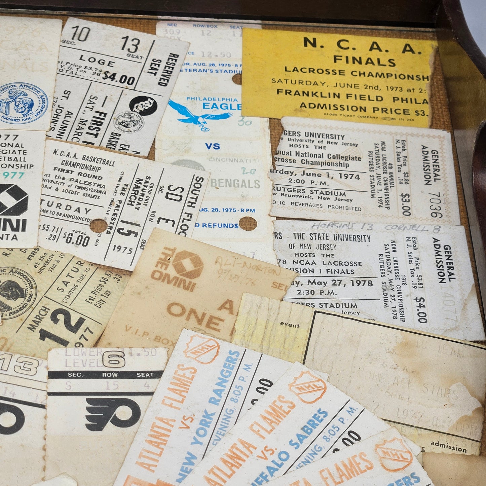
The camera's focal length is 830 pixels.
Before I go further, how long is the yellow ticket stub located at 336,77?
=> 9.7 cm.
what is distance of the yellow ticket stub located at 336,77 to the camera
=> 43.5 cm.
